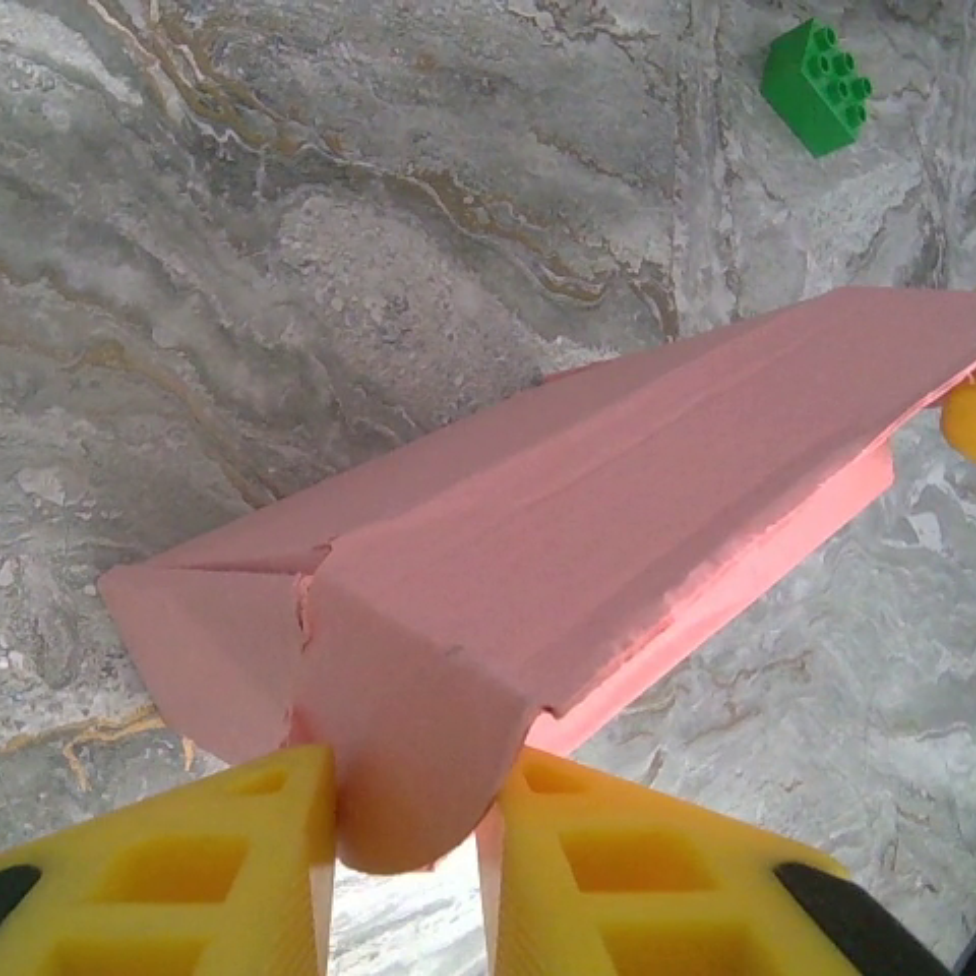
1. To reach the green brick at pixel <814, 86>, which way would the paper box at pixel <606, 509> need to slide across the image, right or left? Return JSON.
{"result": "right"}
2. To put the paper box at pixel <606, 509> at the green brick at pixel <814, 86>, which way in the frame must it move? Answer with up or down. Return JSON.
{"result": "up"}
3. From the camera's point of view, does the green brick at pixel <814, 86> need to move closer or farther to get to the paper box at pixel <606, 509>? Return JSON.
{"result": "closer"}
